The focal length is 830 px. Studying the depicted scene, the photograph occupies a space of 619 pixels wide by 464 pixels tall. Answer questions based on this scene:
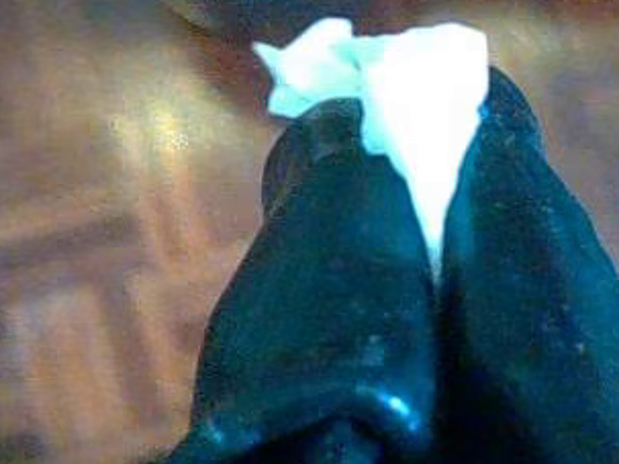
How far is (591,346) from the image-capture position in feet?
0.181

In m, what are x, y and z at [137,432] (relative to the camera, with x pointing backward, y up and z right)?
(-0.669, -0.159, -0.136)

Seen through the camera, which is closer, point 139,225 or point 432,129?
point 432,129

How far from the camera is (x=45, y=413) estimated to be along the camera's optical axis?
0.669 m

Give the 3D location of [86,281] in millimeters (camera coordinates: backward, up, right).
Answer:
(-670, -39, -176)

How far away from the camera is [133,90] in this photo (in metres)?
0.671

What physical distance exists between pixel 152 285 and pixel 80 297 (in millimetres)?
56

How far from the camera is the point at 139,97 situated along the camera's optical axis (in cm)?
67.0

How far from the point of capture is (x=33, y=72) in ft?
2.194

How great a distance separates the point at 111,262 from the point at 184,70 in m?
0.164

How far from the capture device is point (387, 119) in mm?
68

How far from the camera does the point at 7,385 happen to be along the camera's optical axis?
670 mm

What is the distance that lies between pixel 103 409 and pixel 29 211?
0.550ft

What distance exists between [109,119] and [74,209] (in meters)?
0.077

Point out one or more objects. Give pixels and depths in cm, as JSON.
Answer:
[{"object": "crumpled white tissue", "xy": [389, 97], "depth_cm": 6.9}]

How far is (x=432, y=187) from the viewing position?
2.52 inches
